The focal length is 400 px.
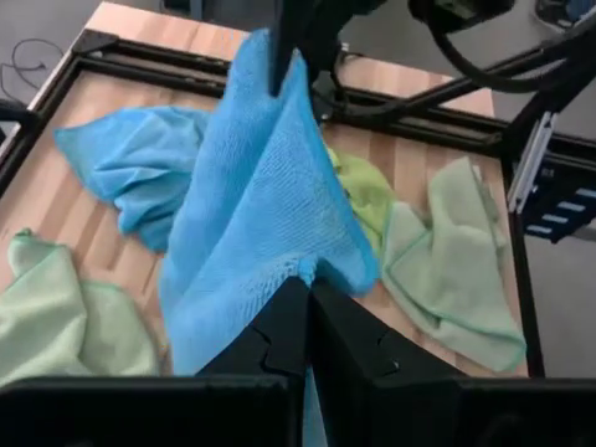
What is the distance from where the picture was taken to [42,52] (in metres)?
1.732

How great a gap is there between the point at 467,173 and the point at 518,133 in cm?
11.1

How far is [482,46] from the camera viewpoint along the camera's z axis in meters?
2.187

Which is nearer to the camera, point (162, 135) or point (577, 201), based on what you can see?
point (162, 135)

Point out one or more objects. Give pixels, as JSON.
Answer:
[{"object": "blue towel", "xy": [303, 263]}]

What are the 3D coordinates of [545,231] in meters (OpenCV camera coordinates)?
(0.491, 0.016, 0.822)

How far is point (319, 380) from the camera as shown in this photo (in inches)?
3.50

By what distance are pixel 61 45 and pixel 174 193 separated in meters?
1.728

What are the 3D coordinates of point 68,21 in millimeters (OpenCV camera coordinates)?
(-1093, -962, 1848)

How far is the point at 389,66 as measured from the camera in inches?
29.08

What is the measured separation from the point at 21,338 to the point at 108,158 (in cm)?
25.2

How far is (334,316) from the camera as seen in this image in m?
0.081

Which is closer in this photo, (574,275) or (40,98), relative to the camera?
(40,98)

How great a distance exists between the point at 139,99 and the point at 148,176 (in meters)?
0.191

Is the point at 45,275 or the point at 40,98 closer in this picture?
the point at 45,275

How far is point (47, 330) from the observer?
421mm

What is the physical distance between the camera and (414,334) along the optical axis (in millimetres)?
514

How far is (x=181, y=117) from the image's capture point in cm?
59.8
